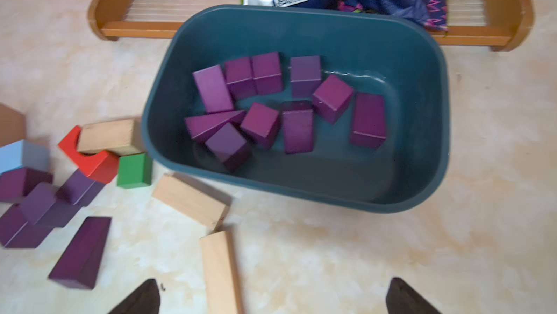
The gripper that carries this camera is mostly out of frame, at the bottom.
The lateral shift required before the jaws line up with the long purple brick near (15,232) is 24.3 cm left.
The fingertips would draw level with the long purple brick near (15,232) after a forward move of 10.5 cm.
